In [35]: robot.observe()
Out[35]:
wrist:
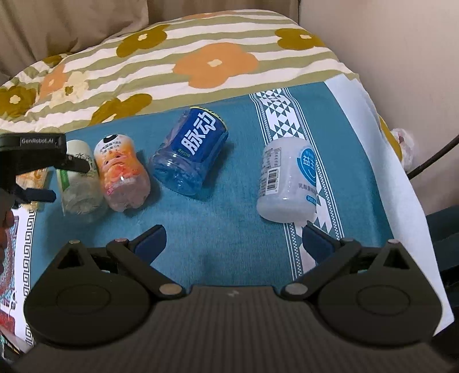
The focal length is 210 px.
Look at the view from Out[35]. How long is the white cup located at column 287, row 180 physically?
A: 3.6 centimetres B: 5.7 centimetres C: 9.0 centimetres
C
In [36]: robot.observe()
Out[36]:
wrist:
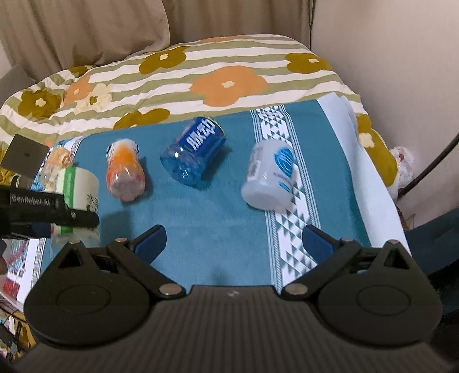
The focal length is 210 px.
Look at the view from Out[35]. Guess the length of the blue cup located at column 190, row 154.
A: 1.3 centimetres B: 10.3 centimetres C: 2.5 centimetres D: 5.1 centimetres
B
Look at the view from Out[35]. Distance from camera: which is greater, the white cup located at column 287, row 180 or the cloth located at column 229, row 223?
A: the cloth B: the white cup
A
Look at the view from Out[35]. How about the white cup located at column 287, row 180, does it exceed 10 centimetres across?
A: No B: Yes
A
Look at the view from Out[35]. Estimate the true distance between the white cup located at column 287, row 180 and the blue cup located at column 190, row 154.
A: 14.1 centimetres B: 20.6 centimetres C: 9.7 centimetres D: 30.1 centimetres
C
